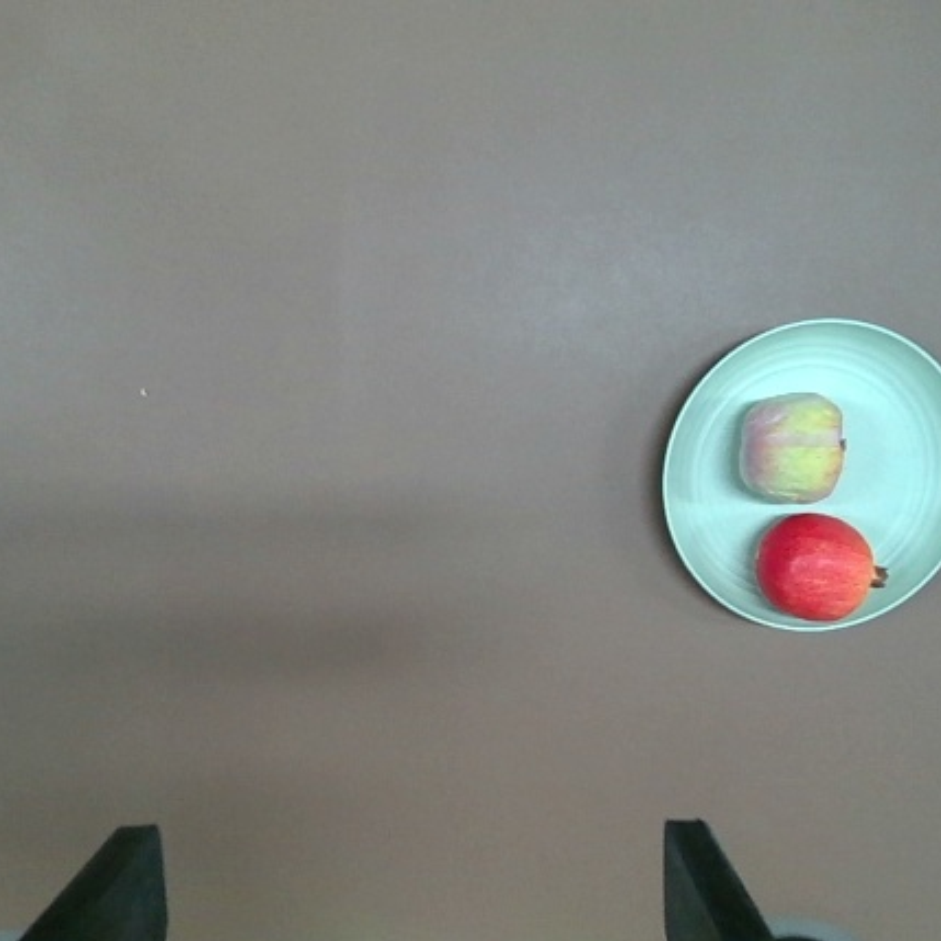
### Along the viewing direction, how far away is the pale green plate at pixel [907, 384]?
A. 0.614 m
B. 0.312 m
A

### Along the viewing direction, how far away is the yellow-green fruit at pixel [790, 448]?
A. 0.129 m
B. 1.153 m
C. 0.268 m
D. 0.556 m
D

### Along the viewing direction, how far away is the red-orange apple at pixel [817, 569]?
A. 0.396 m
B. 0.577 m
B

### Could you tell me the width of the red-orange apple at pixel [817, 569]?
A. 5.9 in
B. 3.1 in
B

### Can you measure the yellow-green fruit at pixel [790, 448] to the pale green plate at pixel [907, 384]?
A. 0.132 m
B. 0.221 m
A

